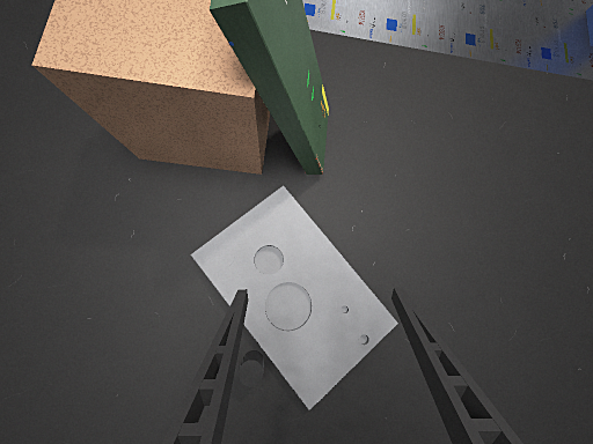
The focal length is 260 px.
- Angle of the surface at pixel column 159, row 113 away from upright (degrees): 0 deg
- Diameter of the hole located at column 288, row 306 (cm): 3.6 cm
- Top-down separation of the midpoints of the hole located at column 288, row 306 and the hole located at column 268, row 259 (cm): 3.9 cm
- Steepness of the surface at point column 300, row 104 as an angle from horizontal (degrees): 69 deg
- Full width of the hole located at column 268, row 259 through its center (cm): 2.3 cm
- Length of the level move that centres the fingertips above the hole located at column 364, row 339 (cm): 6.5 cm
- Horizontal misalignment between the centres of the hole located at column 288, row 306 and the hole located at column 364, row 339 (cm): 6.4 cm
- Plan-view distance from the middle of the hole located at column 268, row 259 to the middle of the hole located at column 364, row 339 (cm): 9.6 cm
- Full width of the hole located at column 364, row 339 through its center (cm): 0.8 cm
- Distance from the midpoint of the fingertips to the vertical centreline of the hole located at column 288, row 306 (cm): 1.8 cm
